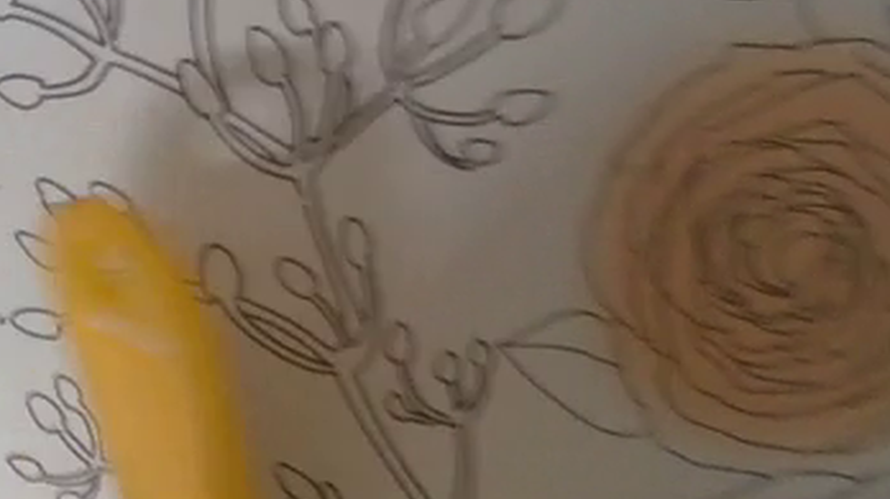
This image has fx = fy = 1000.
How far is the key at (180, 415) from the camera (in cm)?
10.5
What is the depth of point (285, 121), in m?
0.094
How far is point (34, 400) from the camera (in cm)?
10.3
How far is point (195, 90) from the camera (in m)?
0.094
